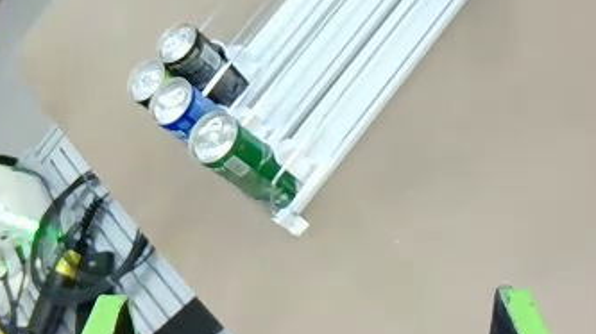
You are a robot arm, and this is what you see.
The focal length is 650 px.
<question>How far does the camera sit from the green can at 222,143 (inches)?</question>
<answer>around 22.6in</answer>
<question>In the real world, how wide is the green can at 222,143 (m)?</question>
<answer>around 0.048m</answer>
